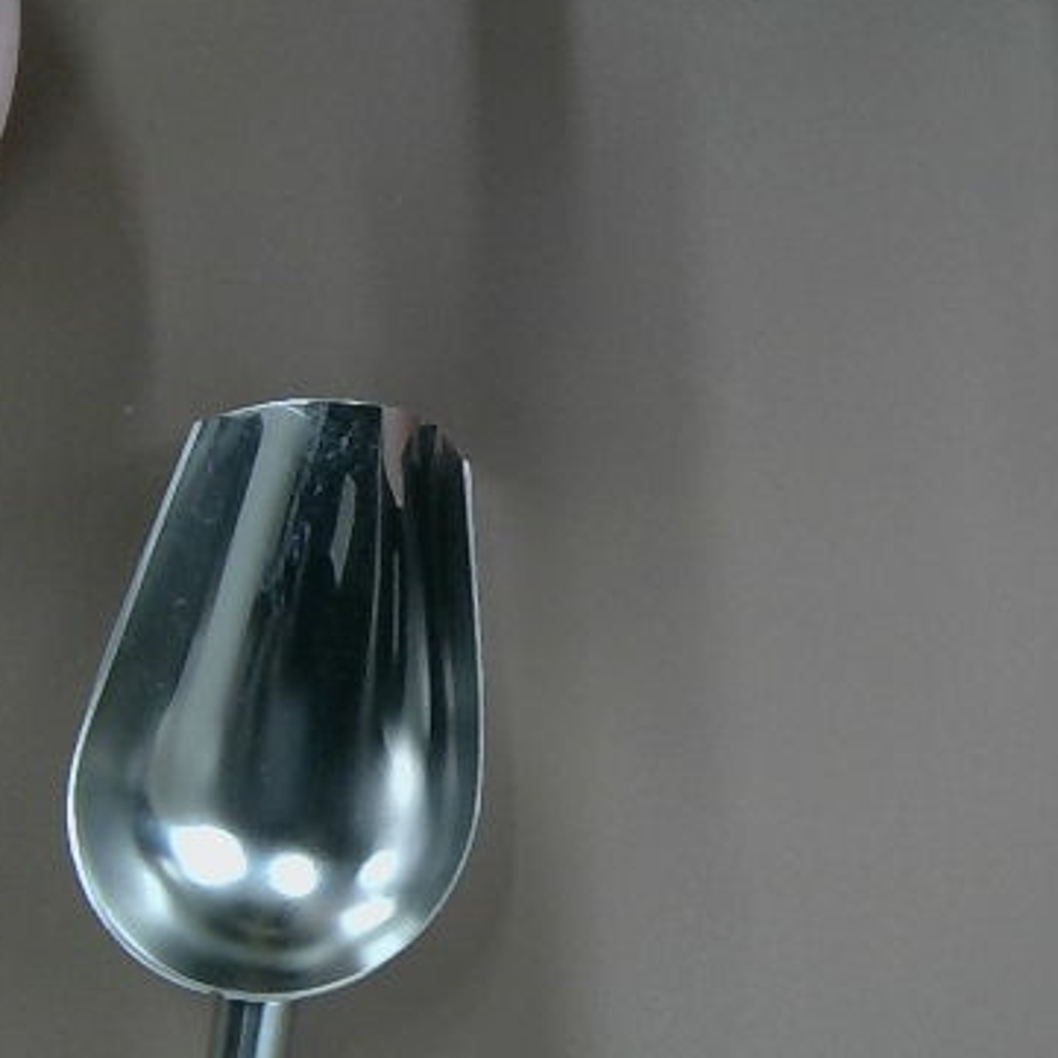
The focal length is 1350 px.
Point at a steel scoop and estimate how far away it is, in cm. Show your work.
Pixel: (291, 716)
Endpoints: (80, 882), (455, 882)
Size in pixels = 455 - 80 = 375 px
Physical size ≈ 8.7 cm
Distance = focal length · physical size / size in pixels = 1350 · 8.7 / 375 = 31.3 cm
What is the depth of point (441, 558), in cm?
34.0
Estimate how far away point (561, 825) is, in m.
0.359
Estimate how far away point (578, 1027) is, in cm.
36.3
